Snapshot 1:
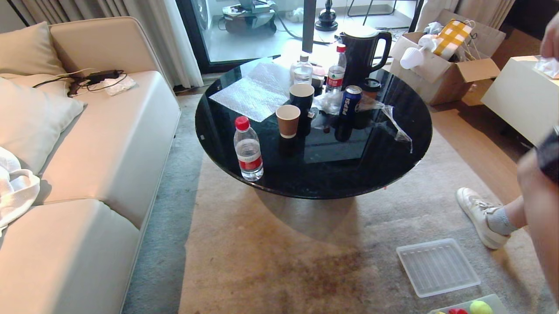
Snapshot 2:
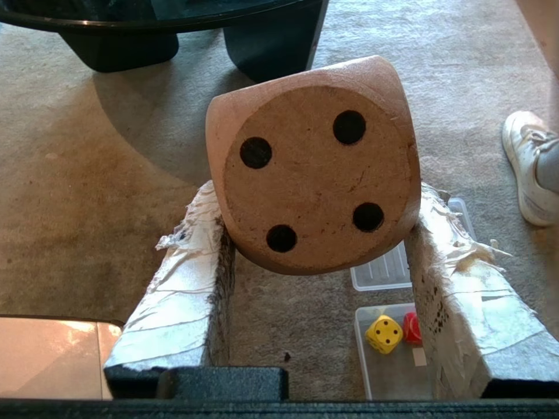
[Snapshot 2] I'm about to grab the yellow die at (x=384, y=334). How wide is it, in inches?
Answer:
2.1 inches
